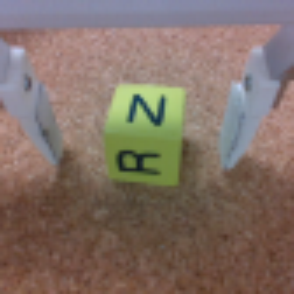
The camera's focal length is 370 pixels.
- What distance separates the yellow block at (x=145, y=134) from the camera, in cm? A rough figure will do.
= 16
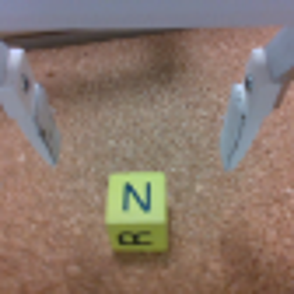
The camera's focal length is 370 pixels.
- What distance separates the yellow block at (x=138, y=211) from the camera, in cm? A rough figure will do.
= 20
